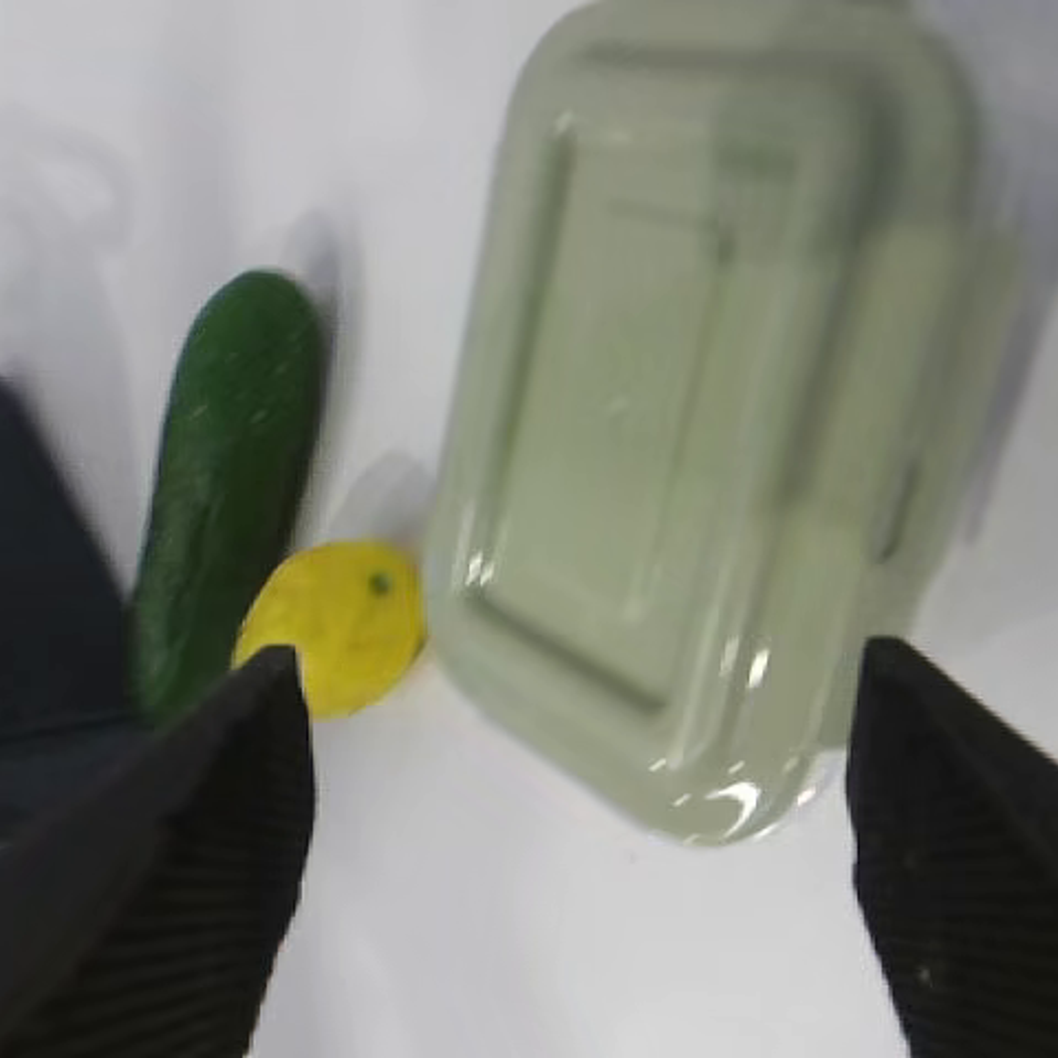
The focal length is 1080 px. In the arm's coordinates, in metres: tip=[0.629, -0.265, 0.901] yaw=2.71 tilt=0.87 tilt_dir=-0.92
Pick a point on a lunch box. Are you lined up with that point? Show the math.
Lunch box: at (699, 406)
Where the gripper would land if it went straight down: (937, 616)
Error right in the picture ≈ -0.031 m
Error up in the picture ≈ 0.035 m
Picture right, in the arm's axes = (cos(yaw), sin(yaw)) = (cos(2.71), sin(2.71)) = (-0.908, 0.418)
Picture up, in the arm's axes = (-sin(yaw), cos(yaw)) = (-0.418, -0.908)
Move = error right × picture right + error up × picture up = -0.031 × (-0.908, 0.418) + 0.035 × (-0.418, -0.908) = (0.014, -0.045) m
Goal = tip + move = (0.629, -0.265) + (0.014, -0.045) = (0.643, -0.310) m
Distance to move = √(0.014² + (-0.045)²) = 0.047 m
Lined up (within 0.02 m)? 0.047 ≥ 0.02, so no
